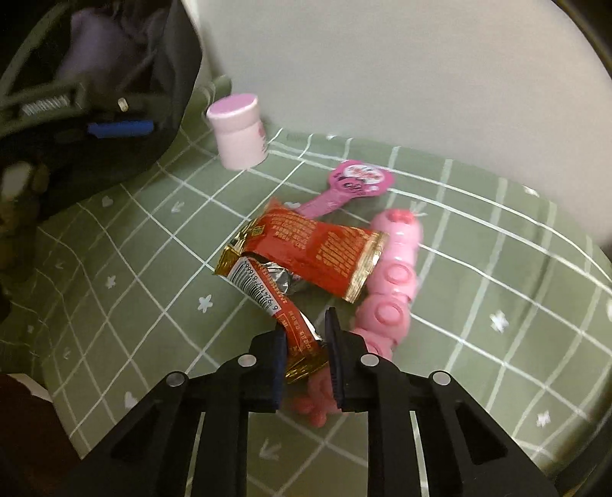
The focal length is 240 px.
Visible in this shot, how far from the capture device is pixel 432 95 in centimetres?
12.9

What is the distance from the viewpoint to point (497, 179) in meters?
0.127

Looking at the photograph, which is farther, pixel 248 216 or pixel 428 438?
pixel 248 216

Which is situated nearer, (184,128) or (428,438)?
(428,438)

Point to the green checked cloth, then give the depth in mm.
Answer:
(134, 306), 148 mm

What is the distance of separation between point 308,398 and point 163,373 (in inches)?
3.86

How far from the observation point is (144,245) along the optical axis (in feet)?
0.578

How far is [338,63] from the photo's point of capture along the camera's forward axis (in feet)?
0.505

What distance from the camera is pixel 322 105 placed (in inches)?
8.01

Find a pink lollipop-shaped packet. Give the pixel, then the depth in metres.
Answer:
(356, 180), 0.175 metres

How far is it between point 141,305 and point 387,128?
0.254 m

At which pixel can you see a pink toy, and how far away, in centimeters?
(394,275), 11.9 centimeters

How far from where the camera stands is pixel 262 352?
0.086m

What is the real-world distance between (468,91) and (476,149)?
0.158ft

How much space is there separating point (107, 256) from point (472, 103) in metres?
0.341

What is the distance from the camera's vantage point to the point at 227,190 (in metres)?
0.200

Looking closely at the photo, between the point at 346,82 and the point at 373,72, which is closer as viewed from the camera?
the point at 373,72

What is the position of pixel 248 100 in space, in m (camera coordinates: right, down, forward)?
(-0.050, -0.133, 0.166)

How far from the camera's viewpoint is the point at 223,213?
7.36 inches

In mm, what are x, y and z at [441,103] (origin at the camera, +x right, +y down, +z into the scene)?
(102, -116, 129)
